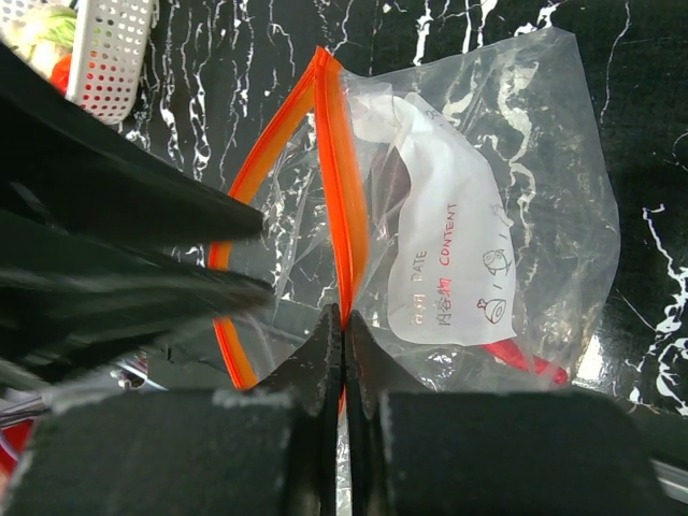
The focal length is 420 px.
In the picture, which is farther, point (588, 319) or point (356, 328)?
point (588, 319)

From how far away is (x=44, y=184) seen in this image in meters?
0.138

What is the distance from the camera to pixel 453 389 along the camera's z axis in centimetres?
32.1

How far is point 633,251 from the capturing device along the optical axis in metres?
0.257

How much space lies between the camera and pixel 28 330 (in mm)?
127

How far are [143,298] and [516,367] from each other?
25.3 cm

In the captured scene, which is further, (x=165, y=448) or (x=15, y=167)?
(x=15, y=167)

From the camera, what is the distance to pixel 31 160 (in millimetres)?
129

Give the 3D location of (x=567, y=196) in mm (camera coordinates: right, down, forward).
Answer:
(143, -43, 273)

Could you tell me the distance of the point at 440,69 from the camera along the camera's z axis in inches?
12.19

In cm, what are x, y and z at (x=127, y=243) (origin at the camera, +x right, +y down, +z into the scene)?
(-8.9, -0.8, 16.9)

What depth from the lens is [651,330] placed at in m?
0.256

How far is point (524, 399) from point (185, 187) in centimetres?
14.3

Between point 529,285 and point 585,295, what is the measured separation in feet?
0.114

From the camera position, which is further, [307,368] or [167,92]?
[167,92]

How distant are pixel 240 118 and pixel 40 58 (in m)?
0.263

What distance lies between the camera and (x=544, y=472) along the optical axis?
3.0cm
